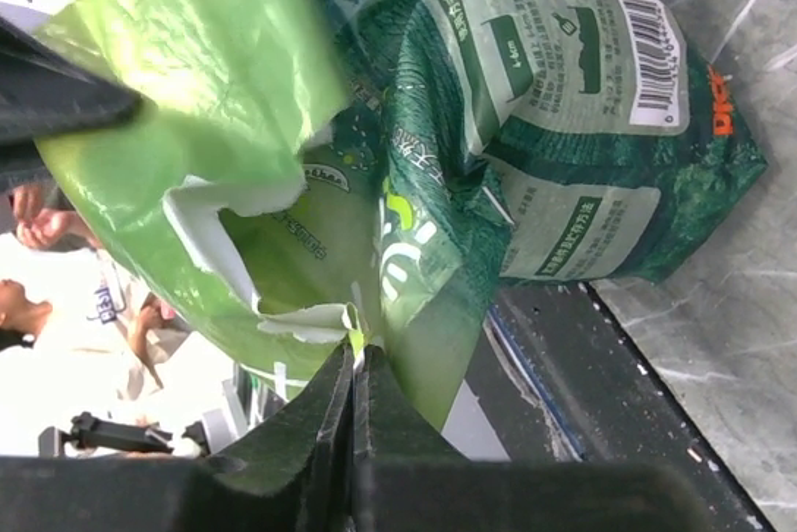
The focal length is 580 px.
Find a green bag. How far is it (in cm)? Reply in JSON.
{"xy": [534, 132], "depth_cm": 14.4}
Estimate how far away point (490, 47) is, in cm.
13.9
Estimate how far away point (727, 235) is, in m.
0.182
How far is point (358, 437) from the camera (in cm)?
8.6
